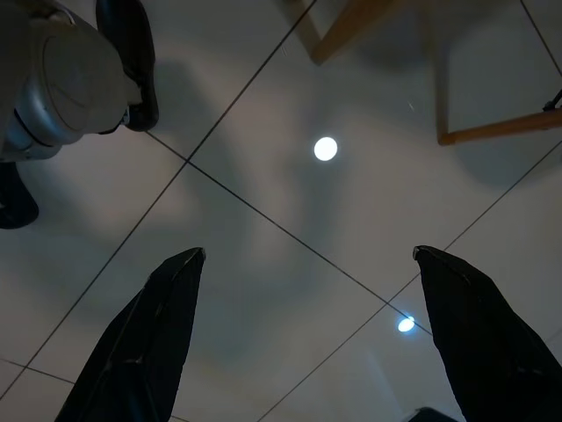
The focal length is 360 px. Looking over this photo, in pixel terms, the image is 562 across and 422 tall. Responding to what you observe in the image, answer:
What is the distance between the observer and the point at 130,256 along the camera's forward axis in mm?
649

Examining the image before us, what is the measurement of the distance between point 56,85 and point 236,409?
0.85 metres

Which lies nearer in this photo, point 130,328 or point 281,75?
point 130,328

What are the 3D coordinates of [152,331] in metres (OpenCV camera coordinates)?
(-0.026, 0.025, 0.071)

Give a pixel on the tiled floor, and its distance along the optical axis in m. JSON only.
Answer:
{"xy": [264, 202], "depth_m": 0.641}

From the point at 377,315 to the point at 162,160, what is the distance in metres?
0.56

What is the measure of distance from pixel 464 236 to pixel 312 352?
423 millimetres

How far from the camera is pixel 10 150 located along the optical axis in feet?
0.69

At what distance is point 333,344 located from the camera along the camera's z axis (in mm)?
813

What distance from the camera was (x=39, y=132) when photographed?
0.21 m

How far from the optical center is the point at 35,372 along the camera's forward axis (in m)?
0.72

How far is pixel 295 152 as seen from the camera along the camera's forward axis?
2.002 ft

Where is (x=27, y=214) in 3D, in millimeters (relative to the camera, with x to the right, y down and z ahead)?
(-416, 13, 582)

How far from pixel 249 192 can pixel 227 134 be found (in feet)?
0.35

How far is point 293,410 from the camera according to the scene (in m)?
0.86

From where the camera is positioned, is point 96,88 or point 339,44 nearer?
point 96,88

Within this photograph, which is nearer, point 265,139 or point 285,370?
point 265,139

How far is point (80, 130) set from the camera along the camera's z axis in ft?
0.76
